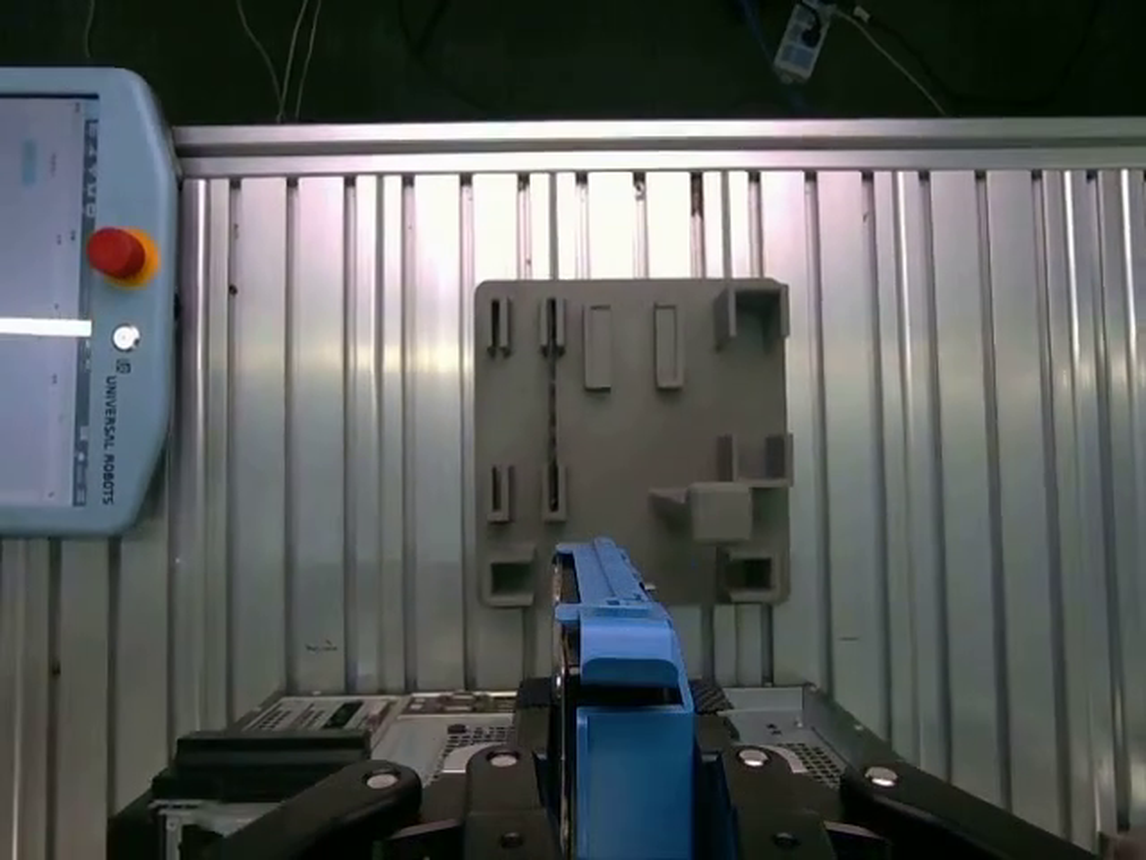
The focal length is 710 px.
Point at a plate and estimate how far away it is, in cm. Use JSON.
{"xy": [629, 430], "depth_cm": 47.3}
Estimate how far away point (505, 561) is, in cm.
43.3
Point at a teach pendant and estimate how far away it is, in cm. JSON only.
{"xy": [72, 303], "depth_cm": 44.7}
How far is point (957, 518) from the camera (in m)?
0.482
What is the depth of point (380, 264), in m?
0.489
